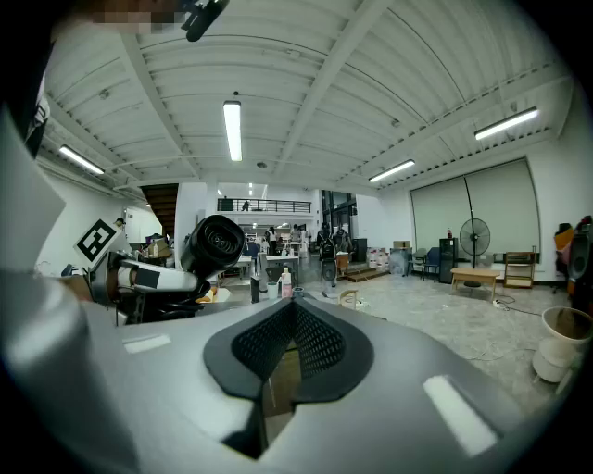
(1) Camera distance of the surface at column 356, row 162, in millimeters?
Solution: Looks like 2863 millimeters.
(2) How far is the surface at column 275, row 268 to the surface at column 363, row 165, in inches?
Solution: Estimated: 120.4 inches.
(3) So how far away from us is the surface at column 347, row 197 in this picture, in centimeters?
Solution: 483.3 centimeters or so.
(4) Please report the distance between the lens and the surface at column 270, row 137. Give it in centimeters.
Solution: Its depth is about 209.7 centimeters.
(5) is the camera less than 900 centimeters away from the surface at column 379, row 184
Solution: Yes
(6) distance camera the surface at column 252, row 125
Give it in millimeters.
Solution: Approximately 1779 millimeters.
